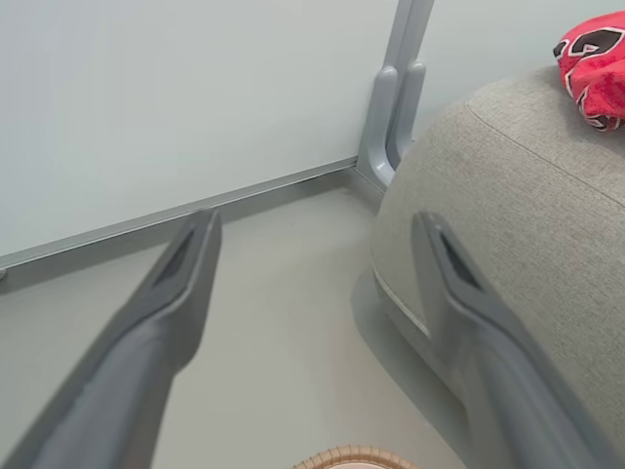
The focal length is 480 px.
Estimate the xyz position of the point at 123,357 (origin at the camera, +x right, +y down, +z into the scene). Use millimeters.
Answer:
(-27, 18, 70)

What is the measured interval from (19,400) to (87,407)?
522 mm

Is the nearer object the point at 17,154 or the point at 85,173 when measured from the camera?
the point at 17,154

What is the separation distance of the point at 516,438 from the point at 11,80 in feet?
1.607

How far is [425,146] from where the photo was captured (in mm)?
454

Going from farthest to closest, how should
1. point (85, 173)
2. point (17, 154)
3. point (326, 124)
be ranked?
point (326, 124) > point (85, 173) > point (17, 154)

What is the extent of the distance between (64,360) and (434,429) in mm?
413

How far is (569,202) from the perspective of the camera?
356 millimetres

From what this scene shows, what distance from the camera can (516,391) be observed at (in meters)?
0.069

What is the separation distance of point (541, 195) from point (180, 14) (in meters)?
0.381

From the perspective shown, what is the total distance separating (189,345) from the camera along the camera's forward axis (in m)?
0.087

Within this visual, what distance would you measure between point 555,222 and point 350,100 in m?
0.410

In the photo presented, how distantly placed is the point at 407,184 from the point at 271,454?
30.3 centimetres

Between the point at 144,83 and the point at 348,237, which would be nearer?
the point at 144,83

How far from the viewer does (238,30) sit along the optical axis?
0.517 metres

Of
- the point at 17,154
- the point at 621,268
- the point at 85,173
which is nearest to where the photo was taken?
the point at 621,268

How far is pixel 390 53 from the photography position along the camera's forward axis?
68.5 centimetres

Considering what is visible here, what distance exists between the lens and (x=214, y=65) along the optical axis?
1.729 feet

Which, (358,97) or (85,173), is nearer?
(85,173)

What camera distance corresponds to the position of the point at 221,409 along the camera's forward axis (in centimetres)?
51.6

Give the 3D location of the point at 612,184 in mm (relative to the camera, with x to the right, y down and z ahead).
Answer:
(220, -37, 347)

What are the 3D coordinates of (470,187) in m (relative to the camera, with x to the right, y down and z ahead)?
(0.135, -0.041, 0.407)

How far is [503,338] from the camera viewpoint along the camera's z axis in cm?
7.5
